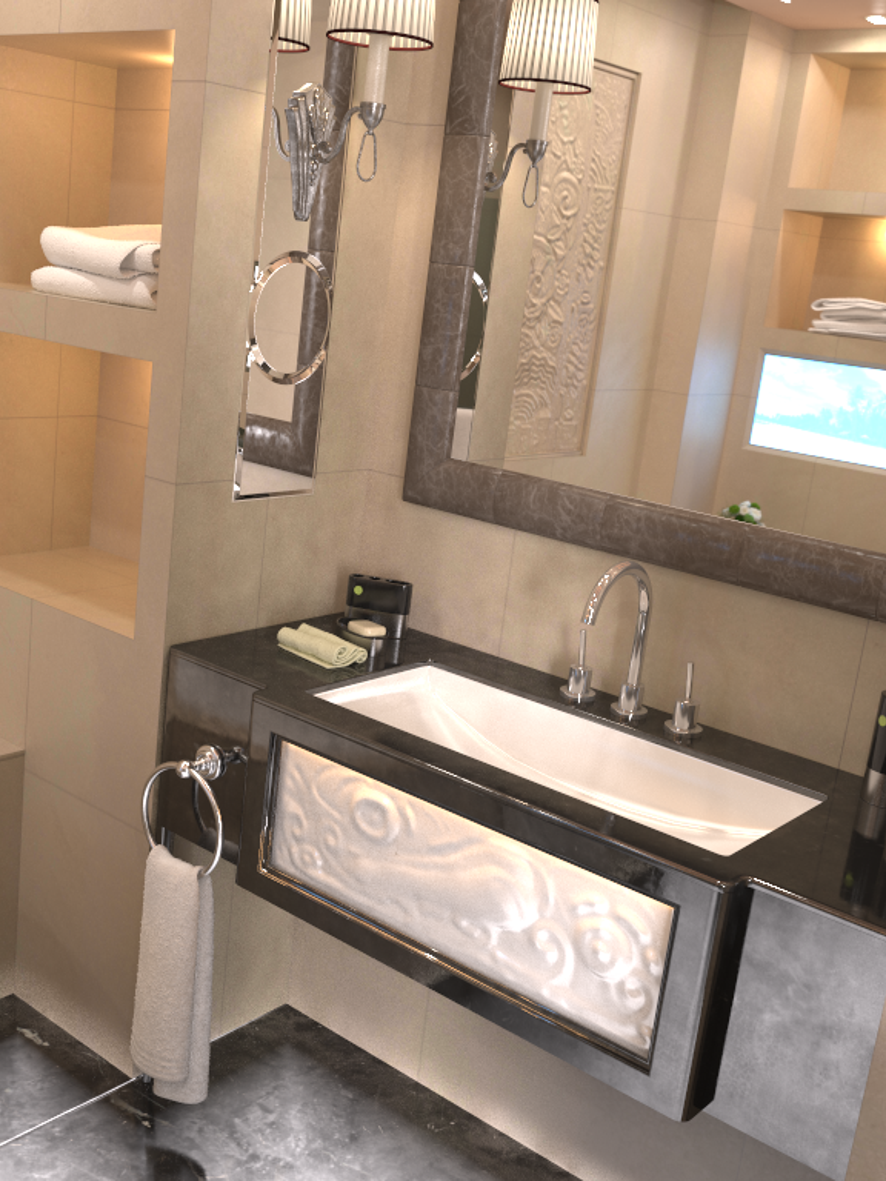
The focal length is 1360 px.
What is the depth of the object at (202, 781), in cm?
230.1
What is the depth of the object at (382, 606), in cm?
255.0
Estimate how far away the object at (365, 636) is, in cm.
246.6
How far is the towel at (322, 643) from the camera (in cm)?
239.0
